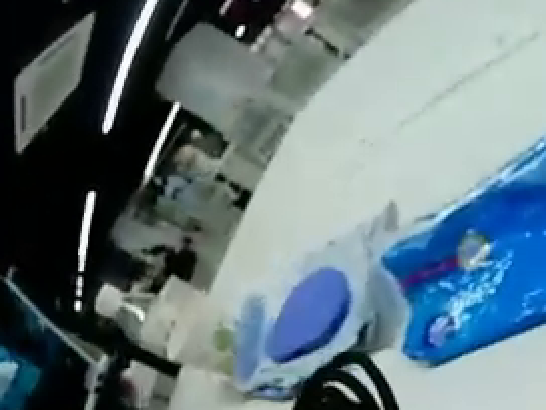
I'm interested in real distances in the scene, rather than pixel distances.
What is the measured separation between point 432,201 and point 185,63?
18.017 feet

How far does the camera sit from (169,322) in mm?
441

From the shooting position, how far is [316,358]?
0.283 meters

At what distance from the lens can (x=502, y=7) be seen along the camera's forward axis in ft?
1.299

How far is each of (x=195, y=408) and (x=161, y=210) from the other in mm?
4958

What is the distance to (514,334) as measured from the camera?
152mm

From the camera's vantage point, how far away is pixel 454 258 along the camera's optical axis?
20.1cm

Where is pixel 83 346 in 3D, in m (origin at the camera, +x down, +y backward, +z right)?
(0.229, -0.704, -0.364)

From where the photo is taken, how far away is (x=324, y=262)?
35.2 cm

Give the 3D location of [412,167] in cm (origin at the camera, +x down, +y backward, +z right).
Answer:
(-3.4, -34.1, 11.4)

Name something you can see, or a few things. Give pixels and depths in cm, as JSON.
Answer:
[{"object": "blue tissue pack", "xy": [510, 248], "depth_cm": 17.5}]

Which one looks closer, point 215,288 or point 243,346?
point 243,346

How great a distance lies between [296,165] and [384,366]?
0.580 m

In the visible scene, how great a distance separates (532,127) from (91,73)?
4533mm

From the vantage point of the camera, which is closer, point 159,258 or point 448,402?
point 448,402

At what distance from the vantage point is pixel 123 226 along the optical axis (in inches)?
208.06

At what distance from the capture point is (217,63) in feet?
17.397

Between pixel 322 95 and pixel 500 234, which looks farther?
pixel 322 95
